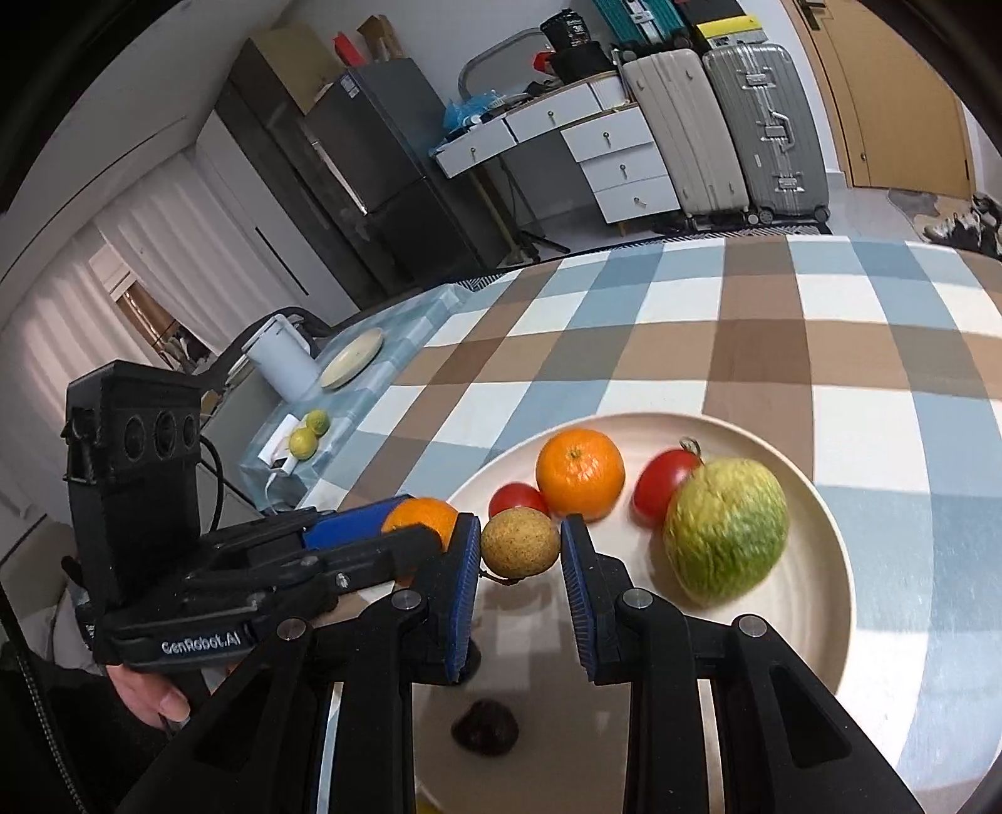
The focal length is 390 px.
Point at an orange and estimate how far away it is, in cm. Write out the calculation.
Location: (579, 468)
Edge pixels: (536, 464), (624, 481)
Size in the image = √((624 − 536)² + (481 − 464)²) = 90 px
True size ≈ 4.1 cm
Depth = focal length × true size ÷ size in the image = 390 × 4.1 ÷ 90 = 17.8 cm
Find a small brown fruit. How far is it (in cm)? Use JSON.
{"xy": [520, 541], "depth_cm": 11.6}
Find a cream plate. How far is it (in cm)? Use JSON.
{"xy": [565, 761], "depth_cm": 10.9}
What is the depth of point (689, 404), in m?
0.206
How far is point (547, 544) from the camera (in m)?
0.118
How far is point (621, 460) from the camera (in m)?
0.171
